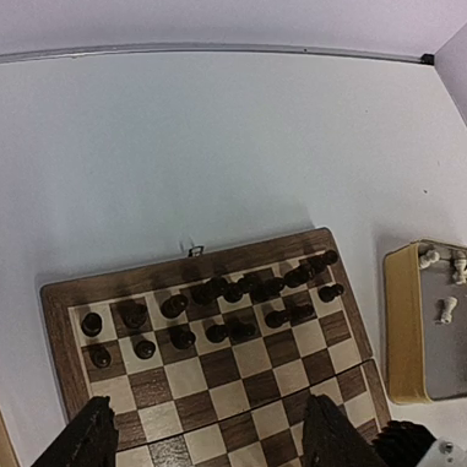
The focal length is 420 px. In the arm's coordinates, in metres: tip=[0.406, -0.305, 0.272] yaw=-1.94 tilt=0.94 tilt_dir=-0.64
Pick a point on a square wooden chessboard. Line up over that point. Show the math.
Square wooden chessboard: at (228, 392)
Where the gripper would land: (102, 395)
Error right in the image: about 0.102 m
Error up in the image: about 0.006 m
Image right, in the arm's axes = (cos(yaw), sin(yaw)) = (cos(-1.94), sin(-1.94)) = (-0.361, -0.933)
Image up, in the arm's axes = (-sin(yaw), cos(yaw)) = (0.933, -0.361)
Move = error right * image right + error up * image up = 0.102 * (-0.361, -0.933) + 0.006 * (0.933, -0.361) = (-0.031, -0.097) m
Target = tip + move = (0.406, -0.305) + (-0.031, -0.097) = (0.375, -0.402) m
Length of the move = sqrt((-0.031)^2 + (-0.097)^2) = 0.102 m
Lined up already (within 0.02 m)? 0.102 >= 0.02, so no
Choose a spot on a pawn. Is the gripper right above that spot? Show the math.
Pawn: at (329, 292)
Where the gripper would land: (102, 395)
Error right in the image: about 0.199 m
Error up in the image: about 0.097 m
Image right, in the arm's axes = (cos(yaw), sin(yaw)) = (cos(-1.94), sin(-1.94)) = (-0.361, -0.933)
Image up, in the arm's axes = (-sin(yaw), cos(yaw)) = (0.933, -0.361)
Move = error right * image right + error up * image up = 0.199 * (-0.361, -0.933) + 0.097 * (0.933, -0.361) = (0.019, -0.221) m
Target = tip + move = (0.406, -0.305) + (0.019, -0.221) = (0.425, -0.526) m
Length of the move = sqrt(0.019^2 + (-0.221)^2) = 0.222 m
Lined up (within 0.02 m)? 0.222 >= 0.02, so no
